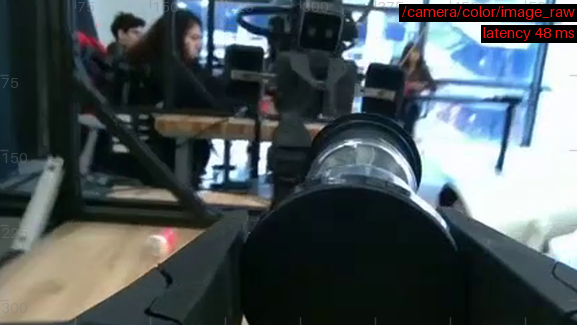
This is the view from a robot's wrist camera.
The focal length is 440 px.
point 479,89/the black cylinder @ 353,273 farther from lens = Point 479,89
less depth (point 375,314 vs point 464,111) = Point 375,314
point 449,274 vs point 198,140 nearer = Point 449,274
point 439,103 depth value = 4.1 metres
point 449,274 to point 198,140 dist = 1.7 metres
